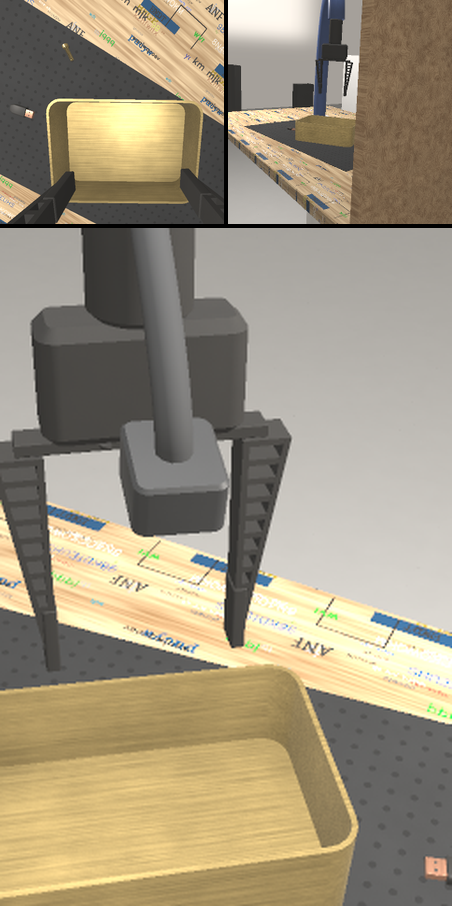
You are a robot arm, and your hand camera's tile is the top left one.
How far laterally do the gripper fingers have to travel to be aligned with the bin? Roughly is fine.
Close to 5 millimetres to the left.

How far forward until the jaws are level with the bin? Roughly is fine.
Roughly 151 millimetres.

